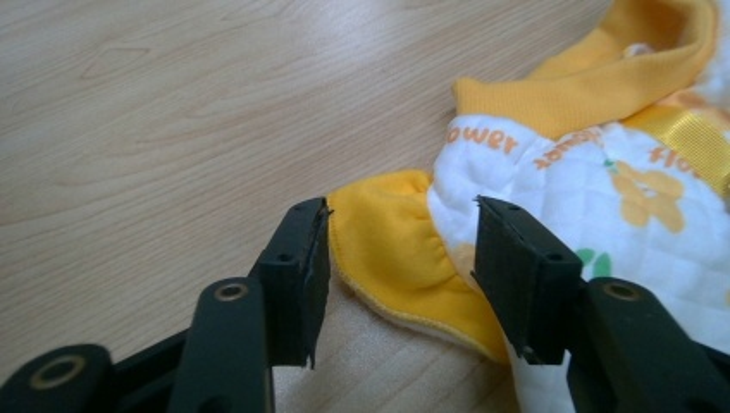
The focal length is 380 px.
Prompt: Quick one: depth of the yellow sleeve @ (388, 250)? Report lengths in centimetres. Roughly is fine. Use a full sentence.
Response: The estimated depth of the yellow sleeve @ (388, 250) from the camera is 11 centimetres.

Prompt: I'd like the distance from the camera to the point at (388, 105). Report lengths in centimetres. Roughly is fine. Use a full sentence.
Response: The camera is separated from the point at (388, 105) by 16 centimetres.

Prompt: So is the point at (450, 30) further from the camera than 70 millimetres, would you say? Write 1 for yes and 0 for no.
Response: 1

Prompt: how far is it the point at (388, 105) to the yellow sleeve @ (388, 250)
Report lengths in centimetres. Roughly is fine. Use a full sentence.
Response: distance from the point at (388, 105) to the yellow sleeve @ (388, 250) is roughly 7 centimetres

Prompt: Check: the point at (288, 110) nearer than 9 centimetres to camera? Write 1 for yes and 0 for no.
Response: 0

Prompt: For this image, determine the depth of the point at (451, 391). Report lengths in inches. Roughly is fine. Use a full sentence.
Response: From the viewpoint of this photo, the point at (451, 391) is 4 inches away.

